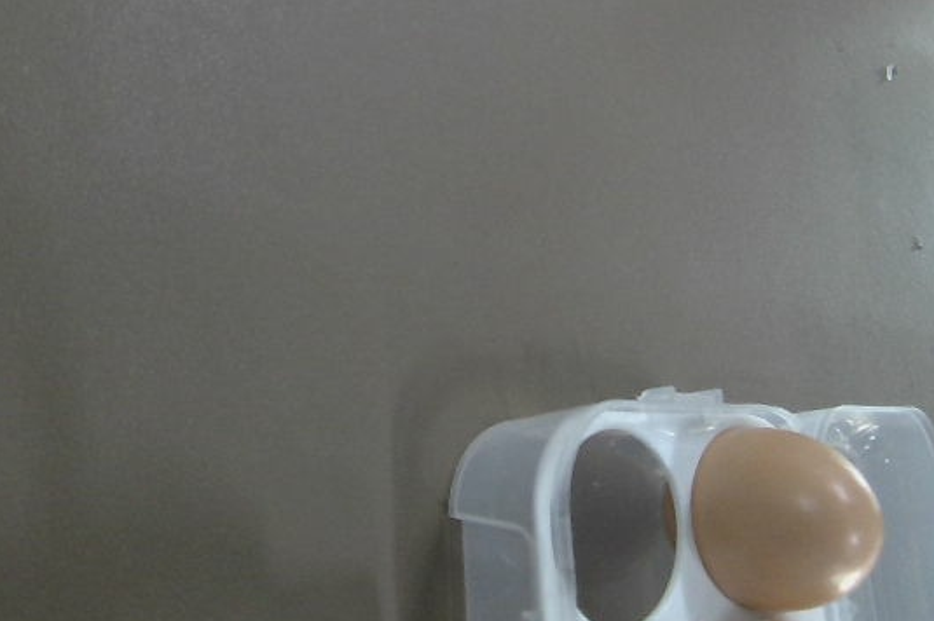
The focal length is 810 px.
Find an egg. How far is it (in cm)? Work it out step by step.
Pixel: (788, 515)
Opposite edges: (692, 519), (882, 519)
Size in the image = 882 - 692 = 190 px
True size ≈ 4.1 cm
Depth = focal length · true size / size in the image = 810 · 4.1 / 190 = 17.5 cm
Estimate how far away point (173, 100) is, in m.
0.170
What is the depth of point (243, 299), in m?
0.170
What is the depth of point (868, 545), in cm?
17.9
